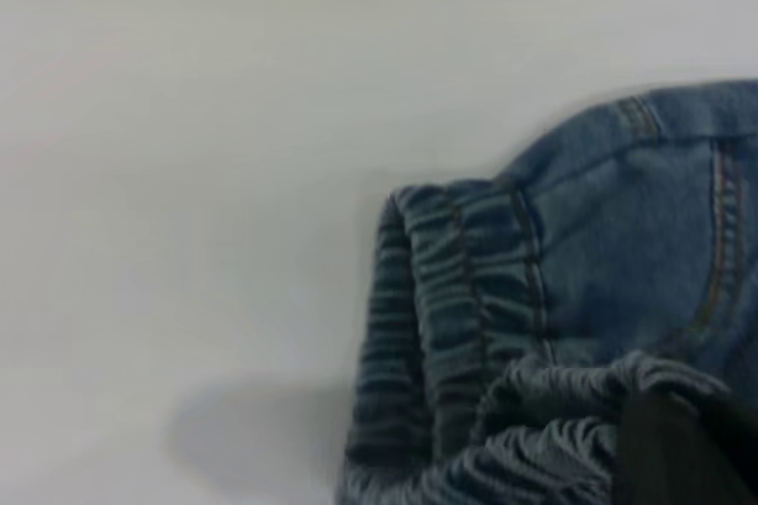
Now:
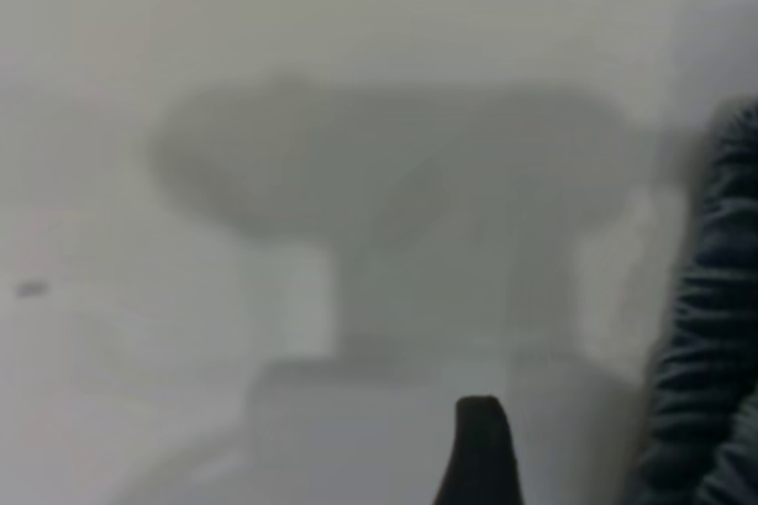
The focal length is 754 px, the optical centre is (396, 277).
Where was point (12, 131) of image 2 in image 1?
out of view
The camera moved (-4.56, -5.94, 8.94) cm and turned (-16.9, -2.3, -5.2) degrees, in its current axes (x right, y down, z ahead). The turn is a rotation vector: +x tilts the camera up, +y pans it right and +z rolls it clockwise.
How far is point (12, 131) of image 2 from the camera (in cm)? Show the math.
In image 1: out of view, so can't triangulate
Depth by eye ≈ 22.9 cm
